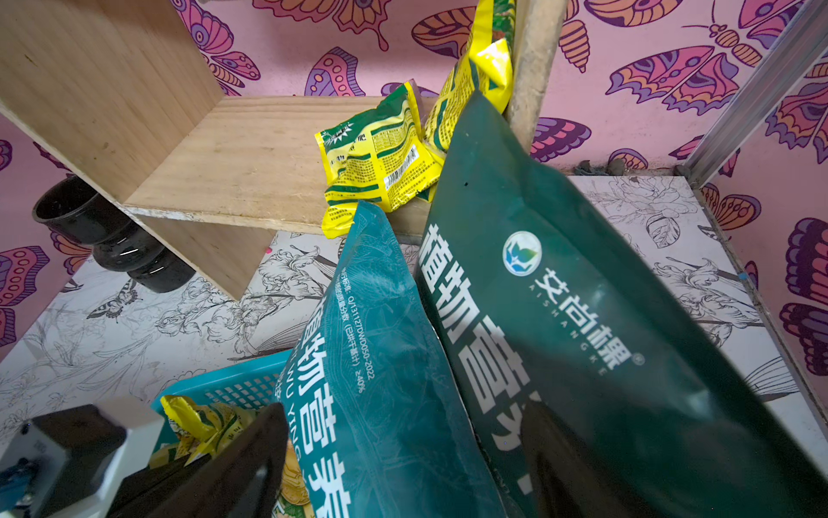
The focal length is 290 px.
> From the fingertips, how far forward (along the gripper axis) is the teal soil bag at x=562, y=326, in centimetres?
3.0 centimetres.
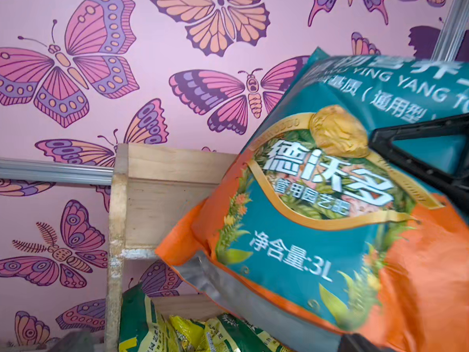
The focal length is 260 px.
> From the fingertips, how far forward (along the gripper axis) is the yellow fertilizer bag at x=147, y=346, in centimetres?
13.2 centimetres.
